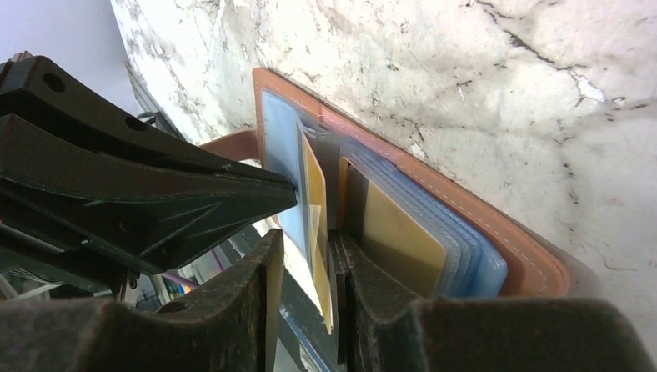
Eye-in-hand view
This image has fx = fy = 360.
[INFO] depth difference (the spot at pixel column 242, row 165 farther than the spot at pixel column 569, row 103) (centimetres): 10.4
[INFO] the spot at pixel column 654, row 269/the spot at pixel column 343, row 121 closer to camera: spot at pixel column 654, row 269
[INFO] the spot at pixel column 318, row 80 camera distance (centimetres): 14.7
[INFO] the spot at pixel column 248, row 236 camera depth (centimetres): 33.6
